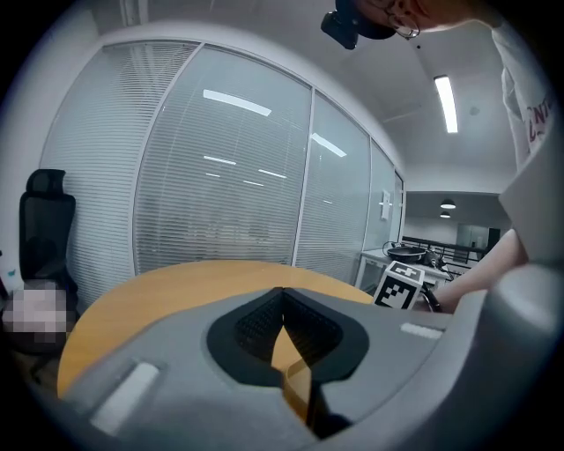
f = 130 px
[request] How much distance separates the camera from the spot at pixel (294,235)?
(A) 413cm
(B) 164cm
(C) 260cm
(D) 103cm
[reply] (D)
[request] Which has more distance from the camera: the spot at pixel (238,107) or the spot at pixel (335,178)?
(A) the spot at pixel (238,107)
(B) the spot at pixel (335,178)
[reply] (B)
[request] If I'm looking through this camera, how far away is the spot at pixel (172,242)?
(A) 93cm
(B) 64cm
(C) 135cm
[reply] (B)
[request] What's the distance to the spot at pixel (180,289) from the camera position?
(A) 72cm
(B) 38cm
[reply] (B)
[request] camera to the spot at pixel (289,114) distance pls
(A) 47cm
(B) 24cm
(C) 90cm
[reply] (C)
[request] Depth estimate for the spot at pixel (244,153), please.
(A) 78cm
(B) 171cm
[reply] (A)
